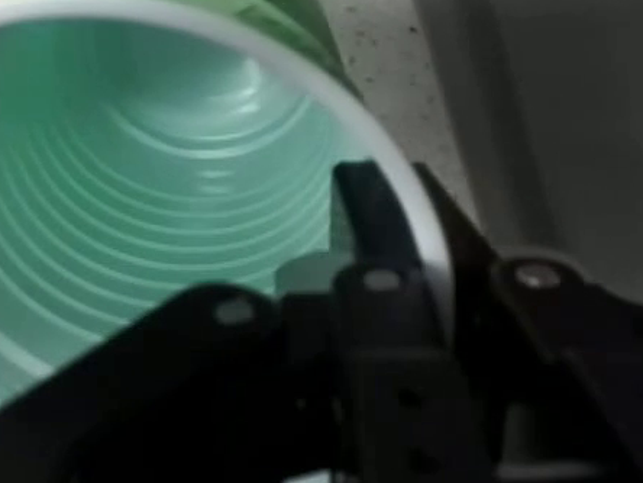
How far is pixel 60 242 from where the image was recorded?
0.639ft

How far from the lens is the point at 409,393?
104mm

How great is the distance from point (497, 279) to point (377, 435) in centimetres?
4.2

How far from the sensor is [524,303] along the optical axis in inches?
5.05

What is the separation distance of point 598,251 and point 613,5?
0.07m

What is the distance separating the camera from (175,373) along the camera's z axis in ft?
0.36

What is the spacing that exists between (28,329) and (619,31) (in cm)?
18.7

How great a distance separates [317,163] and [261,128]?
20 mm

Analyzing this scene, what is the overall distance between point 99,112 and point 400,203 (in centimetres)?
9.8

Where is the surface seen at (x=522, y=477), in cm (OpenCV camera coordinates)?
(1.8, 2.2, 10.4)

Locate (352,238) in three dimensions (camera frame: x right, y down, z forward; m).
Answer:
(0.004, -0.001, 0.151)

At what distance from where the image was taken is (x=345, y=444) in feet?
0.34

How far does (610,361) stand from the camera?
4.37 inches

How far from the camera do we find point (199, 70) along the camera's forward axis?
233mm

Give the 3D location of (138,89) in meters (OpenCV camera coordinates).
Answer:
(-0.041, -0.034, 0.231)

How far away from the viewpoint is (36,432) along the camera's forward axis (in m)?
0.10

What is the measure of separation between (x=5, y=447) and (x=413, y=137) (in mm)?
219

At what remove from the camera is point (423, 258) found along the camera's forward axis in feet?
0.46
